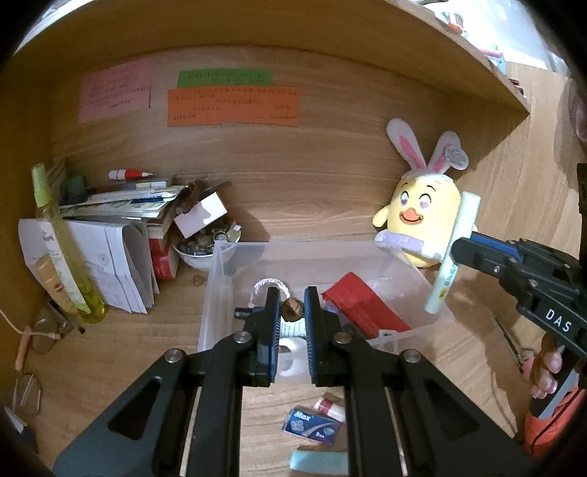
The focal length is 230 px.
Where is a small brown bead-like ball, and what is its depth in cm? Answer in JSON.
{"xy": [292, 309], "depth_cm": 12.5}
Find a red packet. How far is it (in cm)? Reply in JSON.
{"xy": [361, 305], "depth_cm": 27.2}
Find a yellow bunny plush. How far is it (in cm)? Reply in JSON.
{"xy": [422, 217], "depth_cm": 32.9}
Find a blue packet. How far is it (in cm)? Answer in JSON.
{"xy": [312, 429], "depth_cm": 14.9}
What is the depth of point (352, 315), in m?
0.260
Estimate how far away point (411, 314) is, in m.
0.262
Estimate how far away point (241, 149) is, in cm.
32.7
